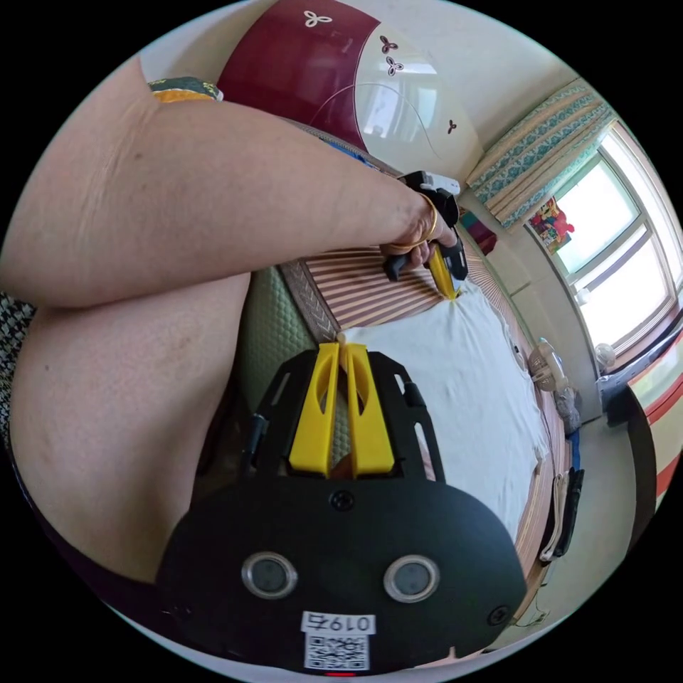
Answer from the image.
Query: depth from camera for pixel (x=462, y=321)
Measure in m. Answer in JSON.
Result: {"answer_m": 0.404}
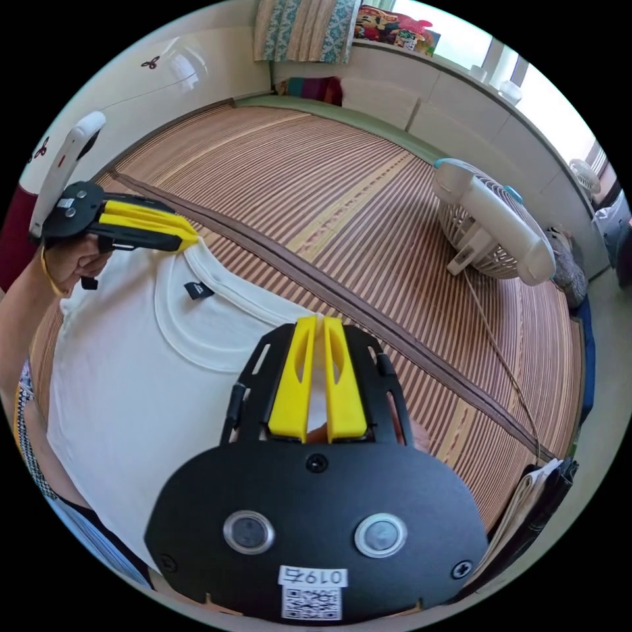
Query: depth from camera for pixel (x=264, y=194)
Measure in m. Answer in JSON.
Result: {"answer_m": 0.303}
